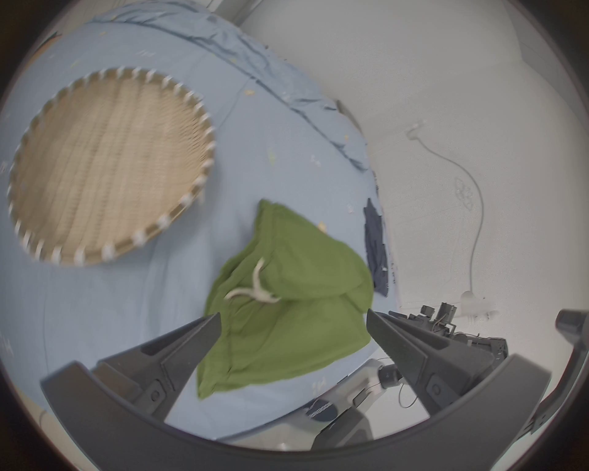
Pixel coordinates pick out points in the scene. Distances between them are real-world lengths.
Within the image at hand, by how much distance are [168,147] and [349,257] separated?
1.499ft

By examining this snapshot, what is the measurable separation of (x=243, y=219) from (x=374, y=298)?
59.1 cm

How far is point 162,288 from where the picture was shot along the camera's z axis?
0.520ft

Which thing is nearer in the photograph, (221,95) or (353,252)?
(221,95)

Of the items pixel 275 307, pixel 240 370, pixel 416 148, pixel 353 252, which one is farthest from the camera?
pixel 416 148

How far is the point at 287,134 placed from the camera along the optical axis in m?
0.434

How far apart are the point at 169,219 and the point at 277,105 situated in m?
0.538

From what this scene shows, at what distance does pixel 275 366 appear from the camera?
18.7 centimetres

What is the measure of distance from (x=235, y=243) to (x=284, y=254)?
8.3cm

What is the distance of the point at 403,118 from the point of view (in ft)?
3.537

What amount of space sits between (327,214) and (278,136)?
267 millimetres

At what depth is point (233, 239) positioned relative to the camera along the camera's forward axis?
247mm

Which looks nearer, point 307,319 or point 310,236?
point 307,319

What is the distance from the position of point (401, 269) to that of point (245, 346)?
99.3cm

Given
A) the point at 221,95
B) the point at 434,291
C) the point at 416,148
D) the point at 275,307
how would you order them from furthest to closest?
the point at 416,148 > the point at 434,291 > the point at 221,95 > the point at 275,307

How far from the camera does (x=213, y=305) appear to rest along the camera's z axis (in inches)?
6.82

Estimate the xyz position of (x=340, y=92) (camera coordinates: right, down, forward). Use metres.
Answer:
(0.439, -1.382, 1.181)

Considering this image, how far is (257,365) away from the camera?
17.1 cm

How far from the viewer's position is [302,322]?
26.5cm

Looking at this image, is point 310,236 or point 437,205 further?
point 437,205

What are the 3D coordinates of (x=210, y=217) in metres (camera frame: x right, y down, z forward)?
(-0.129, -0.028, 0.228)

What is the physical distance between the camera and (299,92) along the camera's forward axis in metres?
0.498

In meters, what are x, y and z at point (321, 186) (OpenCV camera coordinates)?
(0.087, -0.156, 0.490)
